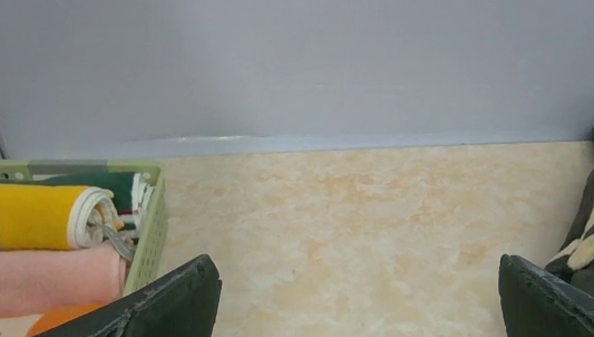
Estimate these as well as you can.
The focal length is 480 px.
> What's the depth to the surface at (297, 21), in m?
approximately 0.679 meters
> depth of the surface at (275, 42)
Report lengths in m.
approximately 0.694 meters
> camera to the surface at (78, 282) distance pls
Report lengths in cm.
approximately 42.8 centimeters
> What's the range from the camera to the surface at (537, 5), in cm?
approximately 70.4 centimeters
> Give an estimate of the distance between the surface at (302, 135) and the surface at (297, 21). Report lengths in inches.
approximately 7.1 inches
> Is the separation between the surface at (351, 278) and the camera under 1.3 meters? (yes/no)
yes
